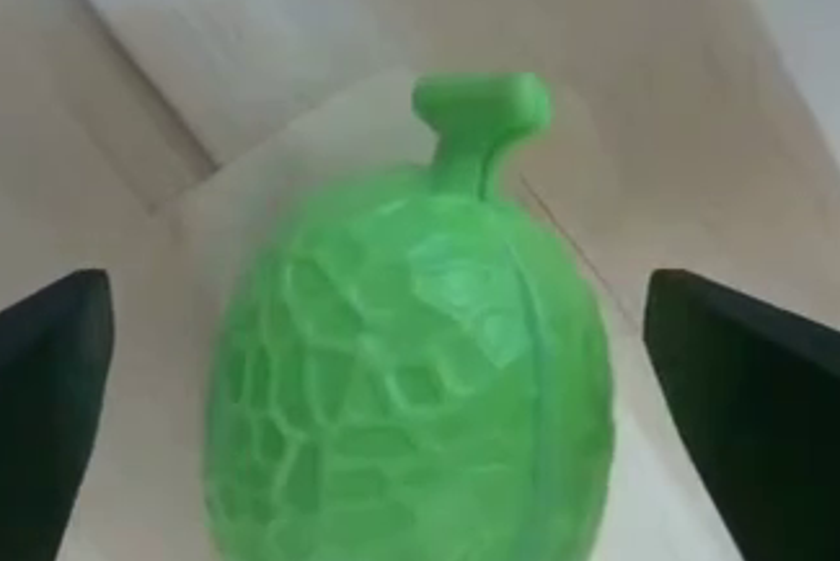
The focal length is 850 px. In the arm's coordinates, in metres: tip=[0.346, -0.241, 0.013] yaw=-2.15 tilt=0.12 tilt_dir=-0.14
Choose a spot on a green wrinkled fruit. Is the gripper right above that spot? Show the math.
Green wrinkled fruit: pixel (412, 435)
Where the gripper would land: (407, 306)
Error right in the picture ≈ -0.001 m
Error up in the picture ≈ -0.003 m
Picture right, in the arm's axes = (cos(yaw), sin(yaw)) = (cos(-2.15), sin(-2.15)) = (-0.547, -0.837)
Picture up, in the arm's axes = (-sin(yaw), cos(yaw)) = (0.837, -0.547)
Move = error right × picture right + error up × picture up = -0.001 × (-0.547, -0.837) + (-0.003) × (0.837, -0.547) = (-0.002, 0.002) m
Goal = tip + move = (0.346, -0.241) + (-0.002, 0.002) = (0.344, -0.239) m
Length of the move = √((-0.002)² + 0.002²) = 0.003 m
Lined up (within 0.02 m)? 0.003 < 0.02, so yes
